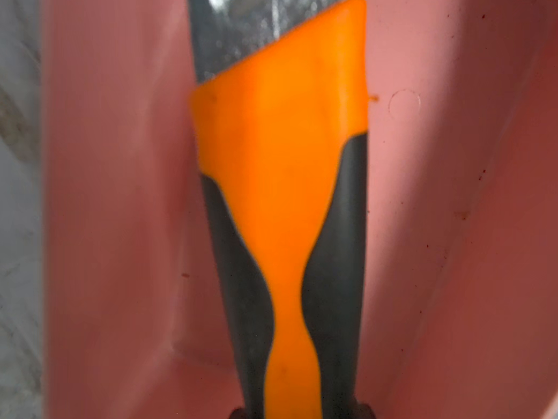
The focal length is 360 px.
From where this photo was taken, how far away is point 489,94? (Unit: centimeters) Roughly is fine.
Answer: 15
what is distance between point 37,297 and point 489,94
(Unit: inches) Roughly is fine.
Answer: 10
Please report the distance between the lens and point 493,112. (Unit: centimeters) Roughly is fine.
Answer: 15
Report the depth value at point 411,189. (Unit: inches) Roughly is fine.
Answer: 6
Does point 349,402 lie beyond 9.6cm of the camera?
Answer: No.
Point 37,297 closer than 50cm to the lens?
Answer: Yes.
